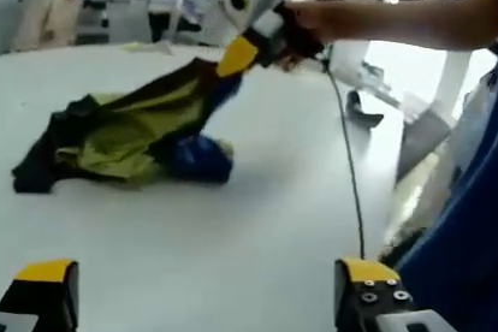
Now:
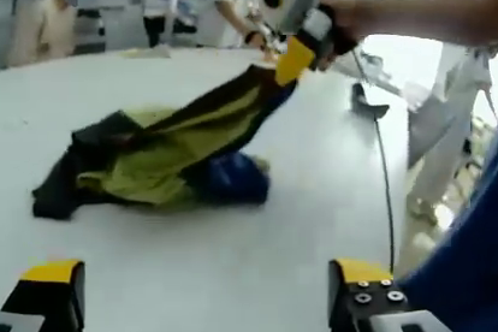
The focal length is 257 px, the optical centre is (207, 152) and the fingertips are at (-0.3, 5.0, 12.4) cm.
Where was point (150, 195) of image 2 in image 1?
[120, 170]
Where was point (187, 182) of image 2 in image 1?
[154, 159]
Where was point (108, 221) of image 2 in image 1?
[84, 196]
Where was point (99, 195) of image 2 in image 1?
[74, 170]
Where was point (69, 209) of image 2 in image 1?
[48, 183]
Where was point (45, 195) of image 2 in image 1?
[25, 172]
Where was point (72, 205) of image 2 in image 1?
[51, 179]
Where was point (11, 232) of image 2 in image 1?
out of view
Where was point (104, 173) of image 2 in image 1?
[77, 149]
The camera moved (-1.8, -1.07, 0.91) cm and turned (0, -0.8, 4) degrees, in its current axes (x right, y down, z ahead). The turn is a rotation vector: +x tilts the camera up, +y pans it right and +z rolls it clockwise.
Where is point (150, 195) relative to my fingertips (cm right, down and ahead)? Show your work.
Match in image 1: (120, 170)
Lens distortion: too large to triangulate
Depth by eye: about 27.1 cm
Right of the camera = (x - centre x) * depth / focal length = (150 - 207) * 27.1 / 257 = -6.0 cm
Down from the camera = (y - centre y) * depth / focal length = (195 - 152) * 27.1 / 257 = 4.5 cm
From the fingertips = (right, down, depth) - fingertips = (-6.0, 4.5, 27.1) - (-0.3, 5.0, 12.4) = (-5.7, -0.5, 14.7) cm
Between the fingers? no
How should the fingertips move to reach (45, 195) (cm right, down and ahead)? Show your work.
Match in image 1: (25, 172)
Lens distortion: too large to triangulate
Depth by eye: about 24.7 cm
Right of the camera: about -18.4 cm
Down from the camera: about 4.8 cm
From the fingertips = (right, down, depth) - fingertips = (-18.4, 4.8, 24.7) - (-0.3, 5.0, 12.4) = (-18.1, -0.2, 12.3) cm
Between the fingers? no
